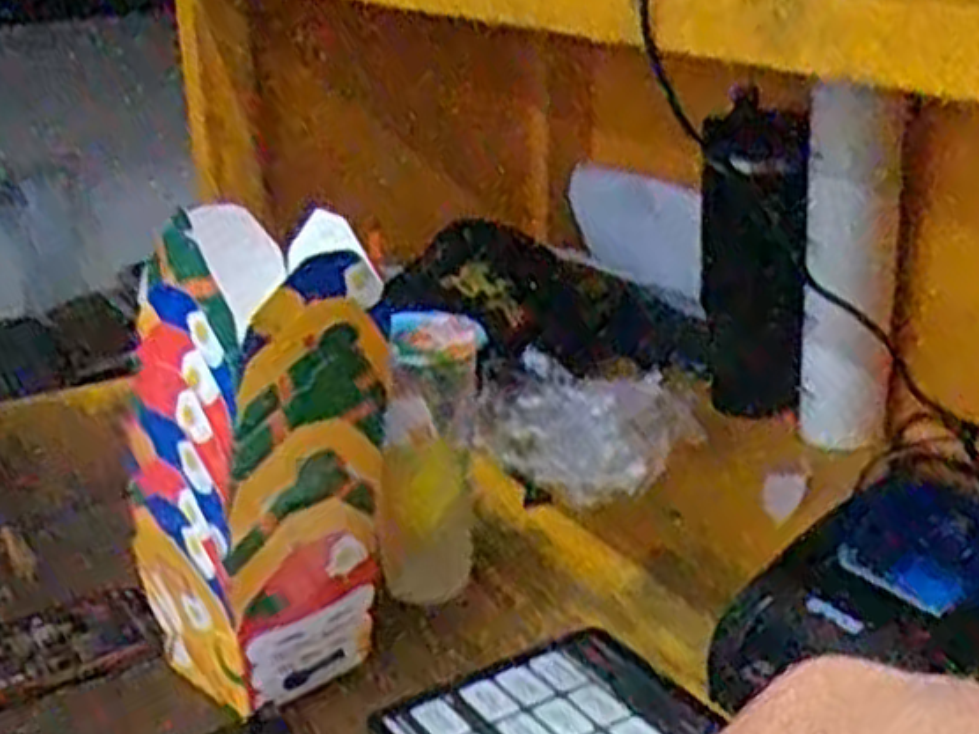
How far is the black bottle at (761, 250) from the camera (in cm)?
106.6
